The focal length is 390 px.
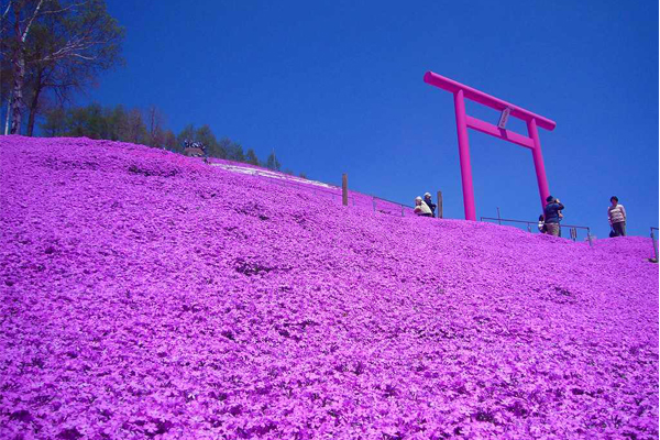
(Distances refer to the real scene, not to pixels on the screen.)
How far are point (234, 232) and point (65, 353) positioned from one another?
4.15 metres

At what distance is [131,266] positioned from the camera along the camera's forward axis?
554cm

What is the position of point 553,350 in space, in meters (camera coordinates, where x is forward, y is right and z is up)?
(4.50, 2.58, -1.50)

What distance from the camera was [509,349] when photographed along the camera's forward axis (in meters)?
4.48

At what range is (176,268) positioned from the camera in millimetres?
5715

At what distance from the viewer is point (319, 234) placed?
28.3 feet

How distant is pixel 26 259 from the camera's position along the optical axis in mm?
5180

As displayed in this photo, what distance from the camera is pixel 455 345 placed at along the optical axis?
14.9 ft

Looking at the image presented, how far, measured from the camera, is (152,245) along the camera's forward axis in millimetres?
6328

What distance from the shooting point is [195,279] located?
5457 mm

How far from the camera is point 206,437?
108 inches

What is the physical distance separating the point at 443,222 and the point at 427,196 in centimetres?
339

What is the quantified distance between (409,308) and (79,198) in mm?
6763

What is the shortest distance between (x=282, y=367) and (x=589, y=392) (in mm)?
2869

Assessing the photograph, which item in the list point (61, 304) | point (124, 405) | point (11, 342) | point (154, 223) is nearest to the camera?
point (124, 405)

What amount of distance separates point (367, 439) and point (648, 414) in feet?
7.20

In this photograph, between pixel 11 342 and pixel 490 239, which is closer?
pixel 11 342

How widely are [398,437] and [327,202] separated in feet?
32.0

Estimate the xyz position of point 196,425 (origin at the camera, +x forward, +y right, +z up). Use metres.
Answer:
(2.89, -0.99, -1.52)

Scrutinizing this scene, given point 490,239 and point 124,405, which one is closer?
point 124,405

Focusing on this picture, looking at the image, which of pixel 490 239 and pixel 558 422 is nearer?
pixel 558 422

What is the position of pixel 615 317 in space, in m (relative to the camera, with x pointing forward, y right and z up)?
(6.42, 4.70, -1.60)

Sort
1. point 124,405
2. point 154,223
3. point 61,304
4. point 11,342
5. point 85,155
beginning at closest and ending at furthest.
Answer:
point 124,405
point 11,342
point 61,304
point 154,223
point 85,155
